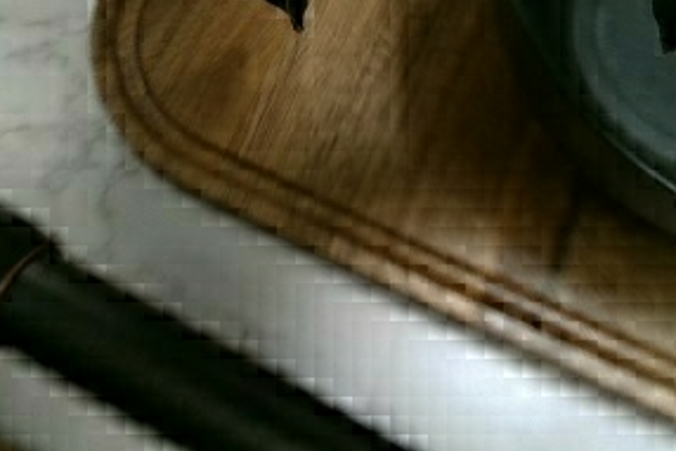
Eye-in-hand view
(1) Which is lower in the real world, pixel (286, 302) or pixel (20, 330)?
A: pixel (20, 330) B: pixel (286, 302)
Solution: B
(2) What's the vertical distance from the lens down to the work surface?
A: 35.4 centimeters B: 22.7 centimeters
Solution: B
